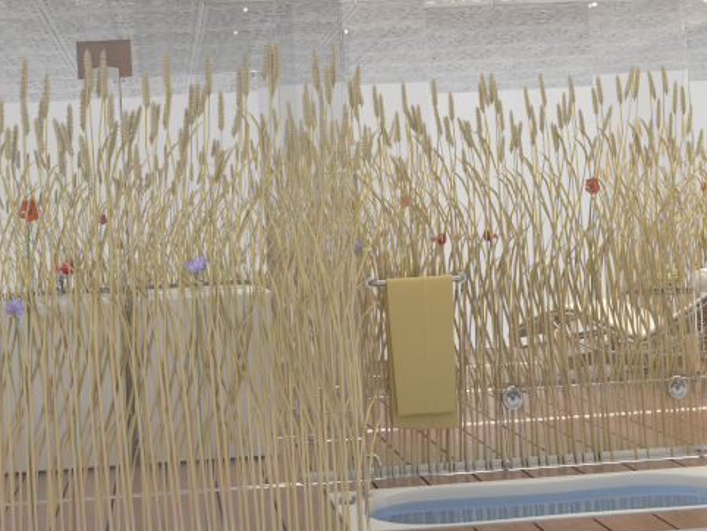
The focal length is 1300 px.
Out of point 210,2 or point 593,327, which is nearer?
point 210,2

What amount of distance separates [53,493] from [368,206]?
1999 millimetres

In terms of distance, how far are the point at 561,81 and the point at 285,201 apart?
190 centimetres

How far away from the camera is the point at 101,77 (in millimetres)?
4192

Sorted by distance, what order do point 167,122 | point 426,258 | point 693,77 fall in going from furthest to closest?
point 693,77, point 426,258, point 167,122

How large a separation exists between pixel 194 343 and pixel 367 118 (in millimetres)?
1699

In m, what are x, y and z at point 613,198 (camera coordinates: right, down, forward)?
(1.13, -0.29, 5.75)

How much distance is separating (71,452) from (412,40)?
241 cm

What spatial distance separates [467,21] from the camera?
563 centimetres

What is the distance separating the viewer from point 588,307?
18.9 feet

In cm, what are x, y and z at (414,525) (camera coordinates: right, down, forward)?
(22, 94, 476)

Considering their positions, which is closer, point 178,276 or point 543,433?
point 178,276

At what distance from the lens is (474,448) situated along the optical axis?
18.7ft

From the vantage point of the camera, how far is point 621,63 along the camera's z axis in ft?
18.8

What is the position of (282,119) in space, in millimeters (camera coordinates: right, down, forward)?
(-236, -483, 4282)

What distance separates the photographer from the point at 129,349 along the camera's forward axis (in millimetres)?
4233

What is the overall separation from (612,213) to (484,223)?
0.57 m

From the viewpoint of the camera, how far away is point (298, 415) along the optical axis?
14.2 ft

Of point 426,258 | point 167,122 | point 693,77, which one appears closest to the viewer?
point 167,122

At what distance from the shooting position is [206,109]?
4246mm

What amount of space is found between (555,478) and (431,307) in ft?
2.83

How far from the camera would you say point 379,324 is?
5.62 m
